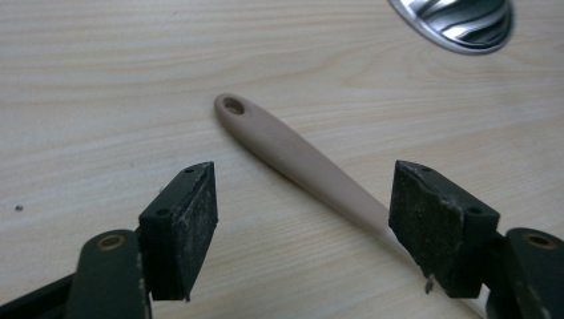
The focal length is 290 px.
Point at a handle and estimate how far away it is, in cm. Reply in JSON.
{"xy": [293, 149], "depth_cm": 16.7}
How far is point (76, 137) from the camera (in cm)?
14.7
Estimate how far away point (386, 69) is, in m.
0.22
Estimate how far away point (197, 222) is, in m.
0.08
